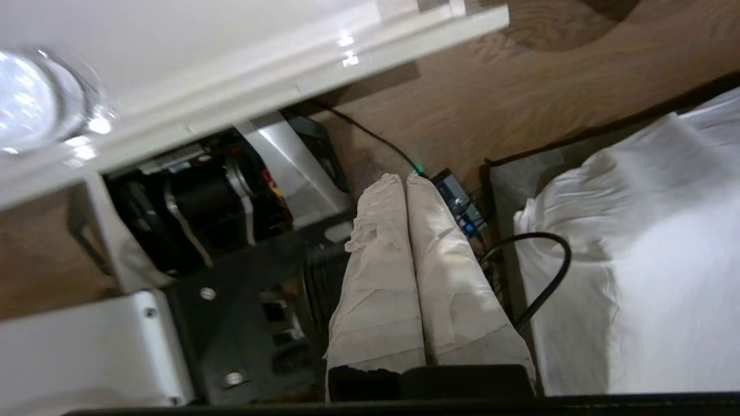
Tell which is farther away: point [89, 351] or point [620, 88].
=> Point [620, 88].
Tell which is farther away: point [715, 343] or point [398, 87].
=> Point [398, 87].
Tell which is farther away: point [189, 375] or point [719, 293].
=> Point [719, 293].
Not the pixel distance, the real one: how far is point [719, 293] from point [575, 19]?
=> 74.5 cm.
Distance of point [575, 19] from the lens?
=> 97.2 cm.
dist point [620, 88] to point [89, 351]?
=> 128.3 cm.
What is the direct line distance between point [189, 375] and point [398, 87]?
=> 83.2 cm.
